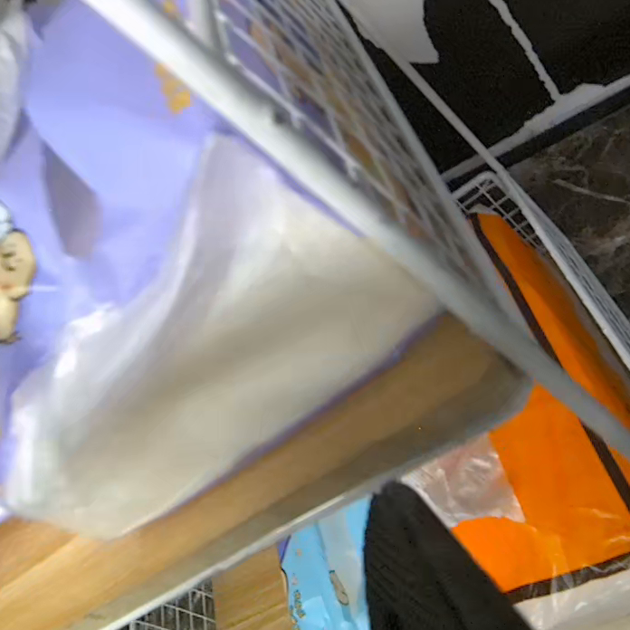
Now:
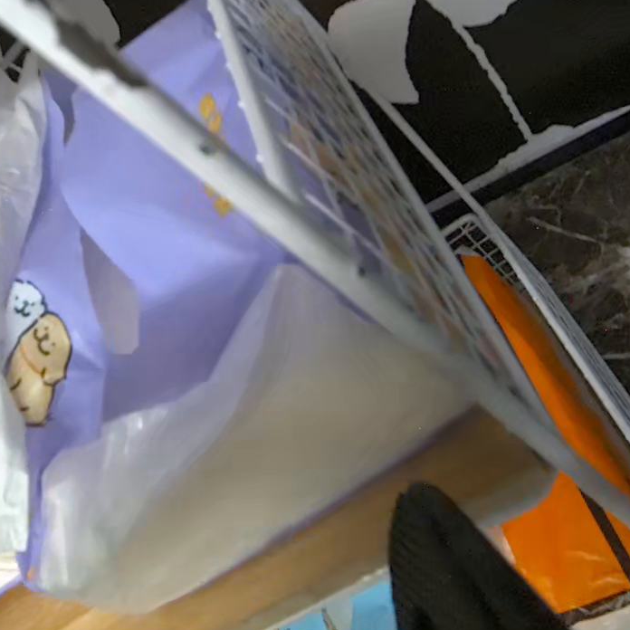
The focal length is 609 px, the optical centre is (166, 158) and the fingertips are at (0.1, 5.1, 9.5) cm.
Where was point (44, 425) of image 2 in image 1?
[12, 343]
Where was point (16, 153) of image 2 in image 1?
out of view
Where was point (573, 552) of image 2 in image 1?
[584, 509]
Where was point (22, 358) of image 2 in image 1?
out of view
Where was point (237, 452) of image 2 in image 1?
[193, 359]
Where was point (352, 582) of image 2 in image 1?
[320, 503]
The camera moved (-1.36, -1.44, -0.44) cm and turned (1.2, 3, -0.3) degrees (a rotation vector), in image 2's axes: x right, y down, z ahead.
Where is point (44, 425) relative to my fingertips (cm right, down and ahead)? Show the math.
Match in image 1: (12, 343)
Lens distortion: small
Without the rotation = (12, 343) rotated by (-1.2, -3, 0.3) degrees = (-25, 359)
Shift in x = -25 - 44 = -69 px
Pixels from centre = -25 - 166 = -191 px
Depth = (focal length * move right - pixels from centre * move ahead) / shift = (609 * (-1.36) - (-191) * (-0.44)) / (-69) = (-828.24 - 84.04) / (-69) = -912.28 / (-69) = 13.2 cm
Right of the camera ≈ -2.6 cm
Down from the camera ≈ 5.4 cm
Offset = (right, down, depth) - fingertips = (-2.6, 5.4, 13.2) - (0.1, 5.1, 9.5) = (-2.7, 0.3, 3.7) cm
Between the fingers? no
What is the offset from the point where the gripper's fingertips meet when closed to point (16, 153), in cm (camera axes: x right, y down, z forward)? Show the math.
Match in image 1: out of view, so can't triangulate
Depth by eye ≈ 16.1 cm
Right of the camera = (x - centre x) * depth / focal length = (16 - 166) * 16.1 / 609 = -4.0 cm
Down from the camera = (y - centre y) * depth / focal length = (153 - 158) * 16.1 / 609 = -0.1 cm
Offset = (right, down, depth) - fingertips = (-4.0, -0.1, 16.1) - (0.1, 5.1, 9.5) = (-4.1, -5.2, 6.6) cm
Between the fingers? no
